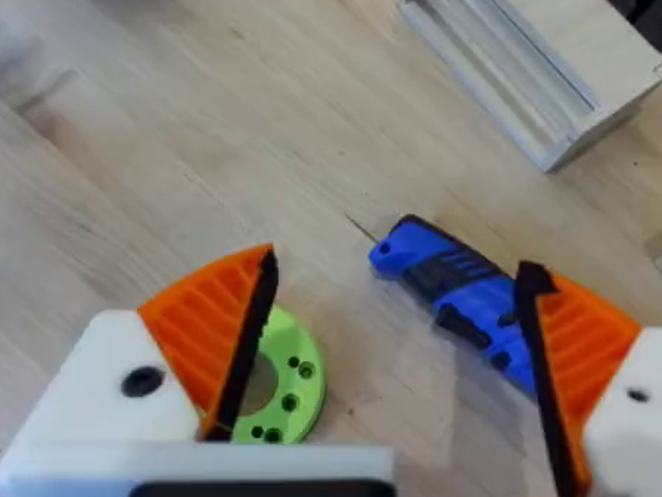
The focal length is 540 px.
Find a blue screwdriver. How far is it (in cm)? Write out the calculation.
Pixel: (456, 297)
Opposite edges: (447, 331), (497, 267)
Size in pixels = √((497 - 447)² + (331 - 267)²) = 81 px
Physical size ≈ 4.9 cm
Distance from the camera = focal length · physical size / size in pixels = 540 · 4.9 / 81 = 32.7 cm
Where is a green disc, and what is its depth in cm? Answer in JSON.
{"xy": [283, 382], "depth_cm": 29.3}
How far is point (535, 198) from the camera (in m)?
0.395
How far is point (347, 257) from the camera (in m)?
0.349
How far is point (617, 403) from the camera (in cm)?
15.4
